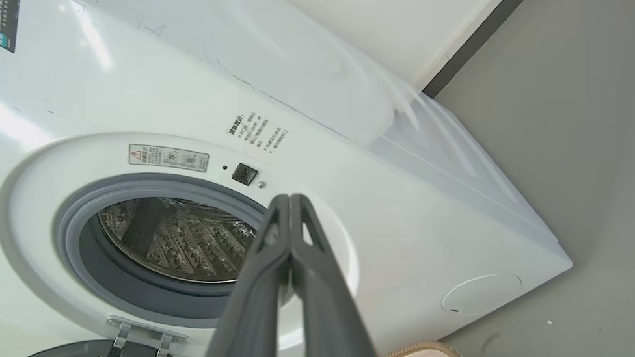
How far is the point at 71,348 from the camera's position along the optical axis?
0.47 meters

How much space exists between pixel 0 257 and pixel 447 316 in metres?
0.67

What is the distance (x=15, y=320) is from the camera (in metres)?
0.48

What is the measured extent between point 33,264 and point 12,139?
0.25 meters

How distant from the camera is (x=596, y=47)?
1.953 feet

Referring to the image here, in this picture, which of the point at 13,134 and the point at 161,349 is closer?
the point at 13,134

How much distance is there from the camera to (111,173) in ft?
1.09

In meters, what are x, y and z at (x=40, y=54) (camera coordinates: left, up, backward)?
(0.224, 0.101, -0.234)

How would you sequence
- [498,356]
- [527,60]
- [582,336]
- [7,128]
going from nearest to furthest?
[7,128], [582,336], [498,356], [527,60]

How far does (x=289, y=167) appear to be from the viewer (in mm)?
319

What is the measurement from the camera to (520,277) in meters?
0.47

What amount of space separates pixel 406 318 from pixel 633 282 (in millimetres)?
294

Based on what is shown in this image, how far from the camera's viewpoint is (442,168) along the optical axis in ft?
1.40

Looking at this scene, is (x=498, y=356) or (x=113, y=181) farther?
(x=498, y=356)

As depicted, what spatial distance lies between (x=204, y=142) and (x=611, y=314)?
546 mm

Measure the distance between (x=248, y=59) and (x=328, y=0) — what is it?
577 millimetres

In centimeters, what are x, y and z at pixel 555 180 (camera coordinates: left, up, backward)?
(-39.9, -0.3, -56.7)

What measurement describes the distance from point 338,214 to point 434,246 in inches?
5.48

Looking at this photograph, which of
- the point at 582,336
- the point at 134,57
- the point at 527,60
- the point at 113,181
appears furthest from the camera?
the point at 527,60

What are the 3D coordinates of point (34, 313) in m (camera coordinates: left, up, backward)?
(0.473, -0.227, -0.474)

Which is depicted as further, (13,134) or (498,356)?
(498,356)

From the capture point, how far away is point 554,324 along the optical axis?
476 mm

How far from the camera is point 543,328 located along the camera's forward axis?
0.48 m
